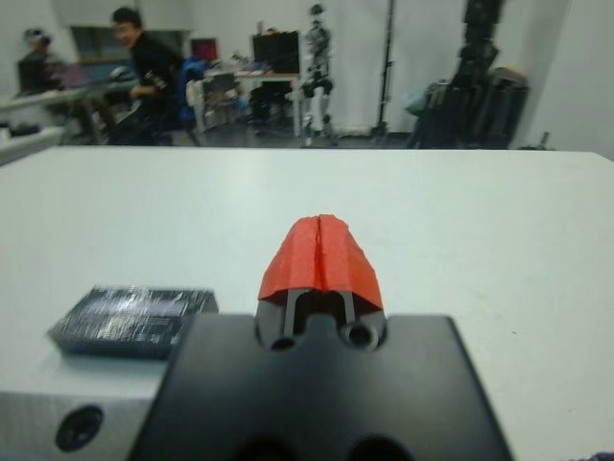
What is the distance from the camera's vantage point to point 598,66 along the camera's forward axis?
1.69 metres

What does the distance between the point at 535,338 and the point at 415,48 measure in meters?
3.35

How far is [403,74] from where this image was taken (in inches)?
114.80

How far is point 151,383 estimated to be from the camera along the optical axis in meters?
0.20

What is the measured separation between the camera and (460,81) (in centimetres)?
166.3

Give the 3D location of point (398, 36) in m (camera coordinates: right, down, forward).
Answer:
(0.796, -2.052, 2.757)

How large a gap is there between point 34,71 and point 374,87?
317.7 cm

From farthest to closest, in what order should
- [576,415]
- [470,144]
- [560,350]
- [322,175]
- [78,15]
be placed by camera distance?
[78,15] → [470,144] → [322,175] → [560,350] → [576,415]

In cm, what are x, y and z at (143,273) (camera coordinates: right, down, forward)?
(-18.3, 2.6, 30.3)

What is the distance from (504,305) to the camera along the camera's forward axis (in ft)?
0.83

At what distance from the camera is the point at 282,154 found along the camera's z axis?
64.1cm

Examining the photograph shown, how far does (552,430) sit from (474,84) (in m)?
1.97

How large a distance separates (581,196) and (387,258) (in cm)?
36.4

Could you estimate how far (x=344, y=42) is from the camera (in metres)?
2.90

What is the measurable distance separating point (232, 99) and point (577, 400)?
13.428 feet

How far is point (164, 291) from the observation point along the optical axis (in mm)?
244

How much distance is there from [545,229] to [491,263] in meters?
0.12

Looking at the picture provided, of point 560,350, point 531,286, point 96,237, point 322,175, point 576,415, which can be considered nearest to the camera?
point 576,415

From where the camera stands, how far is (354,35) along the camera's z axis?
2.85 meters

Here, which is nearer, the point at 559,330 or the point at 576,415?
the point at 576,415

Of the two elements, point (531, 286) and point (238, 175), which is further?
point (238, 175)

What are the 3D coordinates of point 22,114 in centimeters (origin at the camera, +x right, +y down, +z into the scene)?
(-234.5, -107.0, 219.7)

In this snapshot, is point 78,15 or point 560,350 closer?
point 560,350
